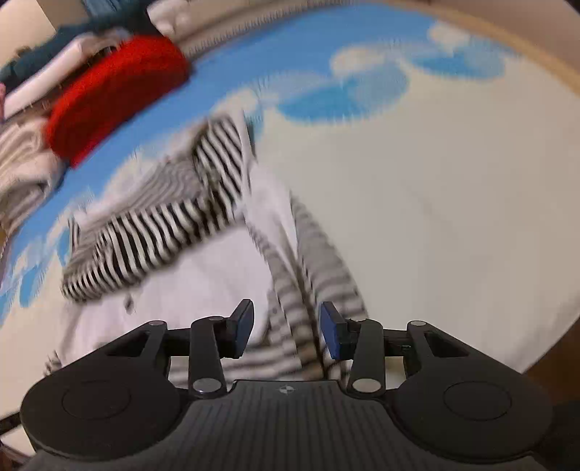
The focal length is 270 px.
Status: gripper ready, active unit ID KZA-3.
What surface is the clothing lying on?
A bed with a patterned sheet
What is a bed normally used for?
A bed is normally used for sleeping or resting.
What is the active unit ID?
KZA-3
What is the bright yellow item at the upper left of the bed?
It's red, not yellow; it looks like folded fabric.
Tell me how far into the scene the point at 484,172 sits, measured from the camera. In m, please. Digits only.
0.264
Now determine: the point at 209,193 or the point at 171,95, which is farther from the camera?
point at 171,95
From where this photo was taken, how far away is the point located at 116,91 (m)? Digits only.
0.625
